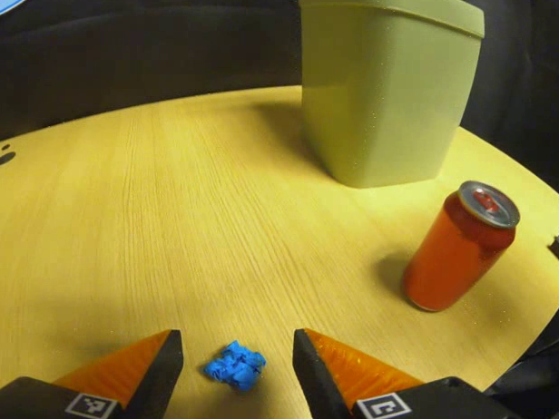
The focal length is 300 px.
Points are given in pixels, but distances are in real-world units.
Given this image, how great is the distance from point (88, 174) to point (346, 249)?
0.35 m

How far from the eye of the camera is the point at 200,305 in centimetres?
20.7

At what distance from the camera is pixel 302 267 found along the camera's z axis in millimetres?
245

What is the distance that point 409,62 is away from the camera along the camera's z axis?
229 millimetres

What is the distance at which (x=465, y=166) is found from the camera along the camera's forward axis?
1.324ft

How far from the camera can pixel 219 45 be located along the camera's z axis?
48.1 centimetres

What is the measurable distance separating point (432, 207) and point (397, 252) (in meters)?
0.10

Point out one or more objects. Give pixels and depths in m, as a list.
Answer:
- orange pop can [459,246]: 0.164 m
- small blue crumpled paper [235,364]: 0.161 m
- wooden desktop [86,234]: 0.252 m

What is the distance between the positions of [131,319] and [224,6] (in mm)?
577

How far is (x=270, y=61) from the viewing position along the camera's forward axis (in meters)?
0.55

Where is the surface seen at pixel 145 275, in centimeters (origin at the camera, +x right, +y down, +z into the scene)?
(-11.3, 6.5, 22.4)

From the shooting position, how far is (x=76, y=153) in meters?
0.38

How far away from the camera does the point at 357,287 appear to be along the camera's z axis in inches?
9.03

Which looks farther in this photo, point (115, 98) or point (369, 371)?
point (115, 98)

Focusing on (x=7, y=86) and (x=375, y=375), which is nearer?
(x=375, y=375)

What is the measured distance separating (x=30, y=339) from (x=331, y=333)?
24.5 cm

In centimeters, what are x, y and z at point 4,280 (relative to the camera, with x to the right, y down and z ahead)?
(-27.2, 8.6, 18.5)

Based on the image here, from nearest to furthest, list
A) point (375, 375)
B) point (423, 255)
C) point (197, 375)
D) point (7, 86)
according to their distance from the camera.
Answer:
1. point (375, 375)
2. point (197, 375)
3. point (423, 255)
4. point (7, 86)
